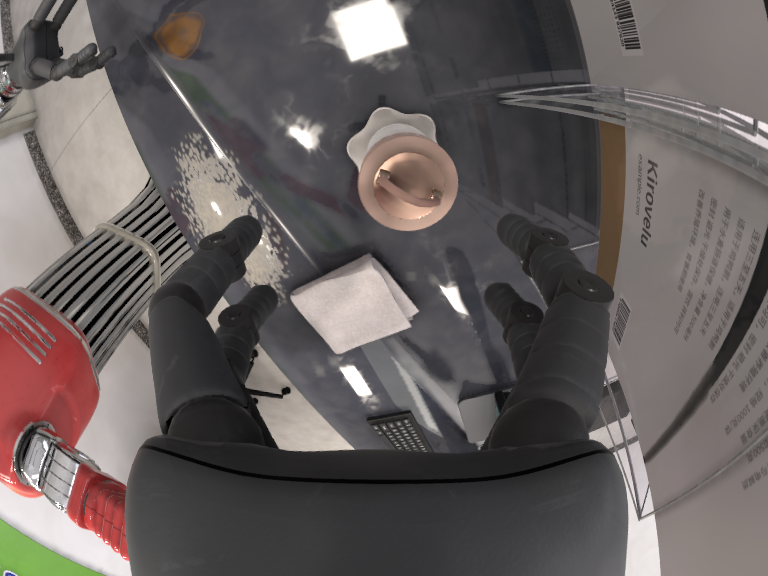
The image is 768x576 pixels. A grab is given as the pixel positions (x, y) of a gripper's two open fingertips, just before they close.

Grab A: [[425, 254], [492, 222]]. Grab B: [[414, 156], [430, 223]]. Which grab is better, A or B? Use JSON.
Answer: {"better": "B", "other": "misses"}

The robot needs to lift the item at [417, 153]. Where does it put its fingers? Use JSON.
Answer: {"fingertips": [[402, 126], [438, 235]]}

